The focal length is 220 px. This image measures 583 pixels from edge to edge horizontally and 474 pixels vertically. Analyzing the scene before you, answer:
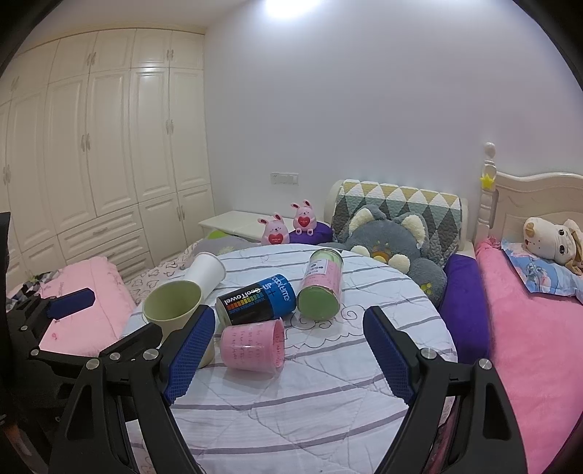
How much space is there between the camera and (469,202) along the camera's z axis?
843mm

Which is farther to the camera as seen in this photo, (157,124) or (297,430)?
(157,124)

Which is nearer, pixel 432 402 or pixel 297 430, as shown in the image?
pixel 432 402

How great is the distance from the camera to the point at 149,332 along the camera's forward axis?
118 mm

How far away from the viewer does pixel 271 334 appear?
0.233 metres

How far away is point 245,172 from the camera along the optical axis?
5.690 feet

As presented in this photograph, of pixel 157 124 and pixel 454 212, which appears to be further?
pixel 157 124

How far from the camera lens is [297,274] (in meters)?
0.462

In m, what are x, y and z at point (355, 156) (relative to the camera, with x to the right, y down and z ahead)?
(0.380, -0.528, 1.158)

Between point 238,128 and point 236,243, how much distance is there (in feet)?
3.266

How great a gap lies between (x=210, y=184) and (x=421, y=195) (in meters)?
1.856

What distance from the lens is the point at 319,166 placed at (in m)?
1.326

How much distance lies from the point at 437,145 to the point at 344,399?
116.3 cm

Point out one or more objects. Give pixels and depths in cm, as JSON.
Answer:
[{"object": "pink cup", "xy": [251, 346], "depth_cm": 23.0}]

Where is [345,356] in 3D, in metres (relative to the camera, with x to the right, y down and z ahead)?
(0.073, 0.137, 0.258)

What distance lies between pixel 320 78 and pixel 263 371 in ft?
4.814

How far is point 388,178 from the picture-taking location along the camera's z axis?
3.577ft

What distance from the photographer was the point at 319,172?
1.345 m
